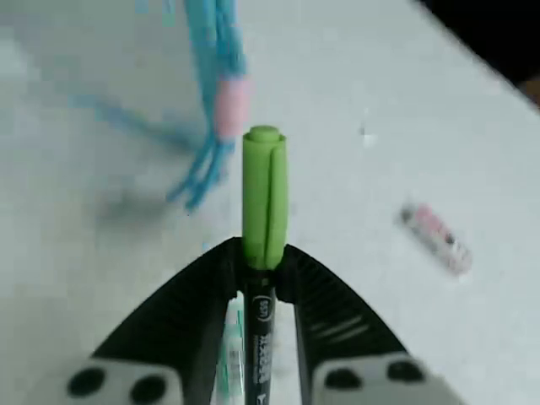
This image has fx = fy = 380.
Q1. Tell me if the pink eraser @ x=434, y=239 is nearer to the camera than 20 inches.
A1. yep

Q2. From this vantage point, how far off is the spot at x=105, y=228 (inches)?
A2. ~10.0 inches

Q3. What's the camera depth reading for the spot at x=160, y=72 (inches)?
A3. ~11.8 inches

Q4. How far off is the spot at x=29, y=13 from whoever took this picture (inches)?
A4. ~11.3 inches

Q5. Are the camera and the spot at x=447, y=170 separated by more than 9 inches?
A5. yep

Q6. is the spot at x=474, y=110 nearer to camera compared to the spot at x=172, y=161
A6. nope

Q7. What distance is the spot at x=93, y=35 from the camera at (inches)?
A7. ~11.7 inches

